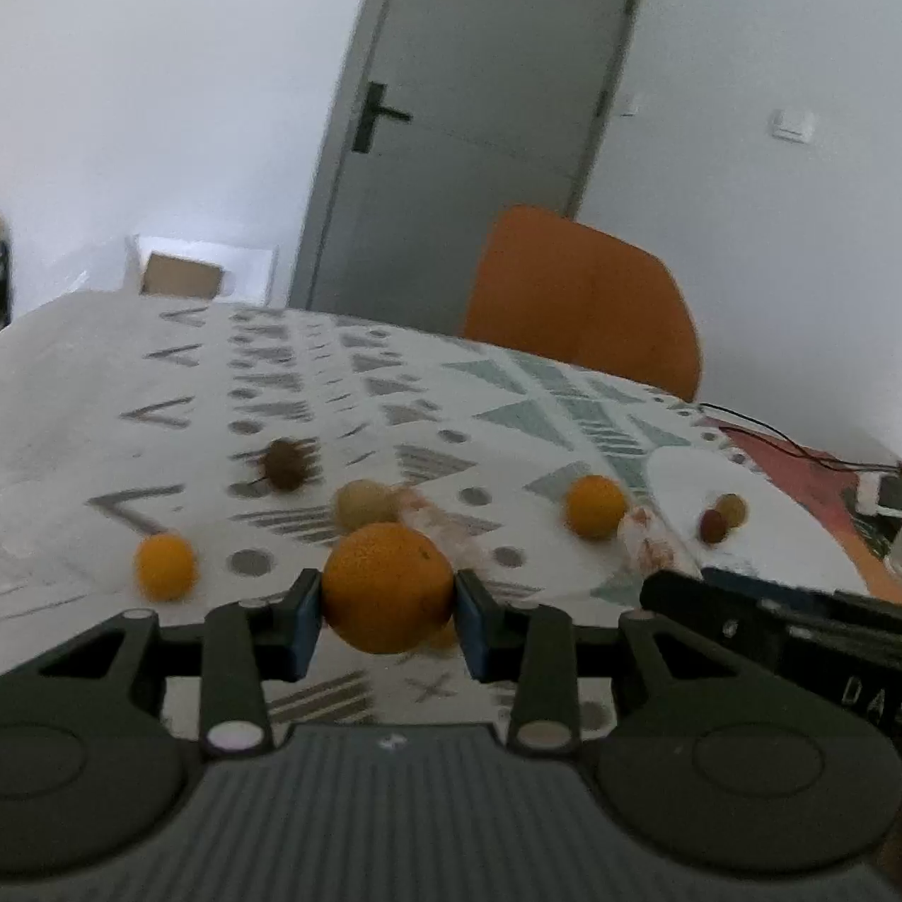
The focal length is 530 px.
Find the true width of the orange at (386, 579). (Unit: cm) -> To grasp the orange at (386, 579), the gripper must open about 3.4 cm.
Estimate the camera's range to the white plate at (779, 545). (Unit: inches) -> The white plate at (779, 545) sits 12.7 in from the camera.
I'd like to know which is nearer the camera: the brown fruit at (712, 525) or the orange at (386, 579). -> Of the brown fruit at (712, 525) and the orange at (386, 579), the lower depth value goes to the orange.
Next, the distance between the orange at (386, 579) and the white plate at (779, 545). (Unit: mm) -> The real-world distance between the orange at (386, 579) and the white plate at (779, 545) is approximately 358 mm.
